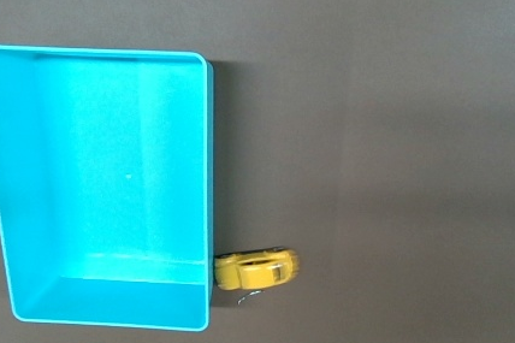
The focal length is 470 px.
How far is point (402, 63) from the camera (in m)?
0.56
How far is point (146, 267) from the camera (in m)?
0.65
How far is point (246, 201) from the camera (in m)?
0.62
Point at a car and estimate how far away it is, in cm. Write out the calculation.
Pixel: (266, 267)
Edge pixels: (254, 251), (259, 289)
Apparent size = √((259 − 254)² + (289 − 251)²) = 38 px
Physical size ≈ 5.2 cm
Depth = focal length × physical size ÷ apparent size = 470 × 5.2 ÷ 38 = 64.3 cm
